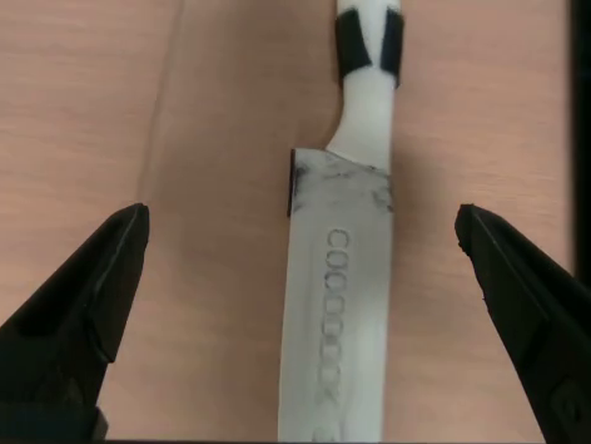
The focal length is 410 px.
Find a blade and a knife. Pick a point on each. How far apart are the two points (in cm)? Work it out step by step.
Blade: at (299, 232), depth ≈ 18.6 cm
Knife: at (346, 289), depth ≈ 17.9 cm
Offset across the image ≈ 3.1 cm
Depth offset = 18.6 - 17.9 = 0.7 cm
Straight-line distance = √(offset across the image² + depth offset²) = √(3.1² + 0.7²) = 3.2 cm
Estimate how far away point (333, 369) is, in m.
0.173
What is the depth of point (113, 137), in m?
0.210
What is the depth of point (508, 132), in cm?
20.9
